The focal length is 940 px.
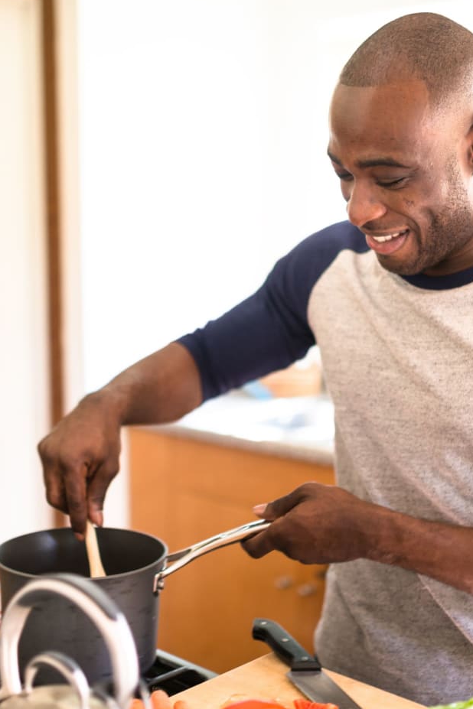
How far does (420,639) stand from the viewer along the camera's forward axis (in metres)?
1.20

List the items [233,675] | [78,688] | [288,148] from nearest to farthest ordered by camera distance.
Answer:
[78,688] < [233,675] < [288,148]

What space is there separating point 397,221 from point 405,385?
0.77 ft

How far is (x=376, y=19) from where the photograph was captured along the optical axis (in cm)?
265

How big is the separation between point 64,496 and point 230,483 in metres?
1.20

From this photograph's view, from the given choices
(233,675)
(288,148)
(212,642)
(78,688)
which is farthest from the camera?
(288,148)

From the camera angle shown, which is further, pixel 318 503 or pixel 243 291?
pixel 243 291

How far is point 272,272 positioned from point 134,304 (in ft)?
4.45

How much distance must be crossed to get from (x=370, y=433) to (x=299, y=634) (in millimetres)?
1093

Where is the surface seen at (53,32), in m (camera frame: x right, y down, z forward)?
(-0.51, -0.90, 2.65)

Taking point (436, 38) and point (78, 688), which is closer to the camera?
point (78, 688)

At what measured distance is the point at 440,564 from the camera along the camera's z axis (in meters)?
1.03

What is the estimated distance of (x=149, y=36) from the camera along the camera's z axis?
8.72ft

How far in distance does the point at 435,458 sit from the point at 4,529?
6.37ft

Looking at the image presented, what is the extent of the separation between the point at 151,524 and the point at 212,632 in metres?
0.34

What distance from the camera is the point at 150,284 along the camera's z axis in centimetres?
277

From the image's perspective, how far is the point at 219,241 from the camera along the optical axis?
9.62 ft

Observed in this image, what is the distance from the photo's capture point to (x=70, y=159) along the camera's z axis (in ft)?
8.77

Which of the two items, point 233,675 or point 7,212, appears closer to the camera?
point 233,675

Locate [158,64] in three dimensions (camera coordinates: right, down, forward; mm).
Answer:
(-220, -823, 2689)

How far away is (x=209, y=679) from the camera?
0.99 meters

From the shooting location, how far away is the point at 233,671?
1.03 meters

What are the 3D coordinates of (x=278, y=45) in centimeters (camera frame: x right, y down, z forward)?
(13, -95, 292)
